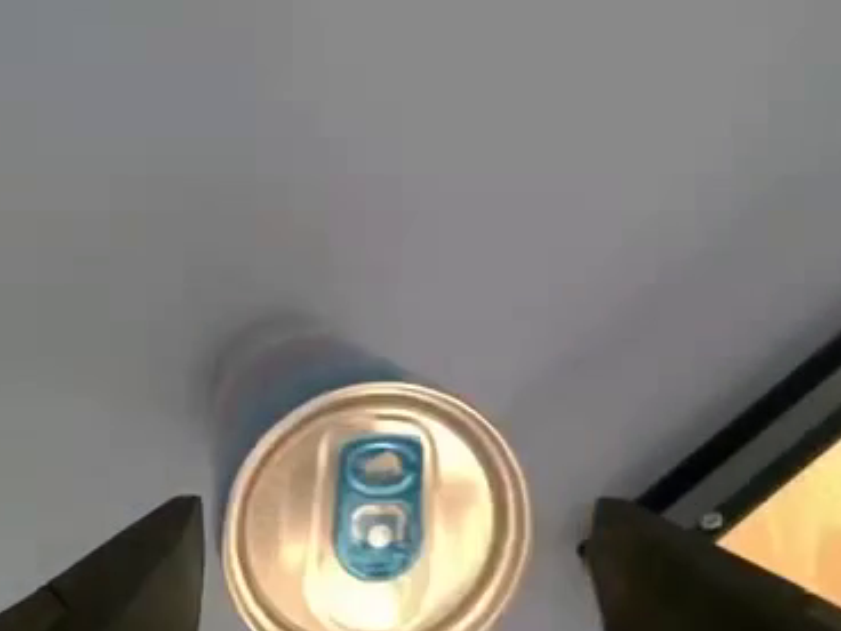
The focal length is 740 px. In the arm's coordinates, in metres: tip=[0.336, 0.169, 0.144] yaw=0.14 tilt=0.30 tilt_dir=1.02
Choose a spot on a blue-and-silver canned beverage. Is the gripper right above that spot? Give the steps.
Blue-and-silver canned beverage: at (378, 529)
Going straight down, the gripper lands at: (387, 513)
Gap right in the picture ≈ -0.001 m
Gap up in the picture ≈ -0.003 m
Picture right, in the arm's axes = (cos(yaw), sin(yaw)) = (cos(0.14), sin(0.14)) = (0.990, 0.140)
Picture up, in the arm's axes = (-sin(yaw), cos(yaw)) = (-0.140, 0.990)
Move = gap right × picture right + gap up × picture up = -0.001 × (0.990, 0.140) + (-0.003) × (-0.140, 0.990) = (-0.001, -0.003) m
New position = tip + move = (0.336, 0.169) + (-0.001, -0.003) = (0.335, 0.166) m
Distance to move = √((-0.001)² + (-0.003)²) = 0.003 m
Lined up (within 0.02 m)? 0.003 < 0.02, so yes
